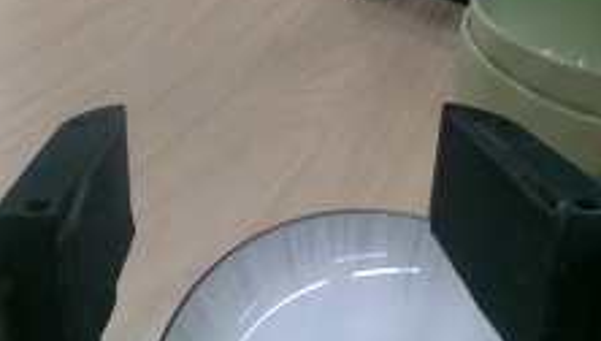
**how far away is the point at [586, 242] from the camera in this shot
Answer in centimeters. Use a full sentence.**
The camera sees the point at [586, 242] at a depth of 7.3 centimeters.

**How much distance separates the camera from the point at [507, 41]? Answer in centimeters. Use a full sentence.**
In camera coordinates, the point at [507, 41] has a depth of 28.9 centimeters.

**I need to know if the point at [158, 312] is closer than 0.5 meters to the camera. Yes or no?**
Yes.

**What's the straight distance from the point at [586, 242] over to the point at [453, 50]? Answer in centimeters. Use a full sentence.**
Between the point at [586, 242] and the point at [453, 50], the distance is 37.3 centimeters.

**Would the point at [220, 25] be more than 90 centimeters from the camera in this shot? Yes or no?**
No.

